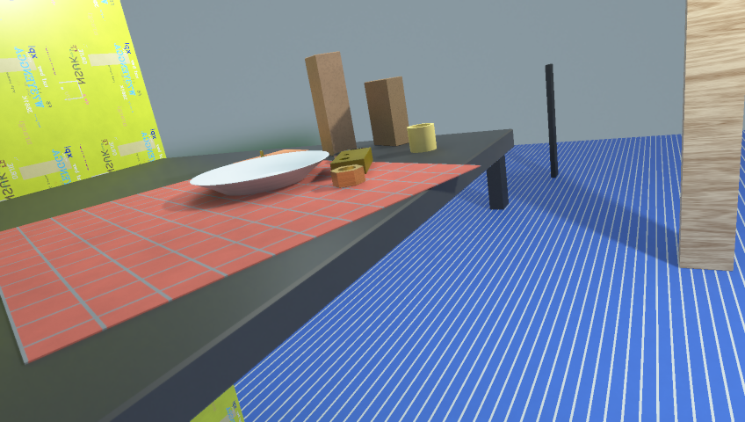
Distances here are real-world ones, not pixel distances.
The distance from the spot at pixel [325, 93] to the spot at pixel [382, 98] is 8.7 cm.
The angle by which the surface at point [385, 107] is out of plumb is 0 deg.
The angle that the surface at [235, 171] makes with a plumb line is 60 deg.
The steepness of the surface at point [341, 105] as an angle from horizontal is 90 deg.
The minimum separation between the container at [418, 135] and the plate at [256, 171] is 11.5 cm.
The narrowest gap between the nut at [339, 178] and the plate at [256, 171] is 3.6 cm.
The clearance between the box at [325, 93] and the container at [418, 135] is 11.3 cm.
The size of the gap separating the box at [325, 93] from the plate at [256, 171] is 6.8 cm.
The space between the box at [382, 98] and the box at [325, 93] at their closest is 3.9 cm.
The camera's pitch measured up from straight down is 74 deg.
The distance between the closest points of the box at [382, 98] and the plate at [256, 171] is 13.4 cm.
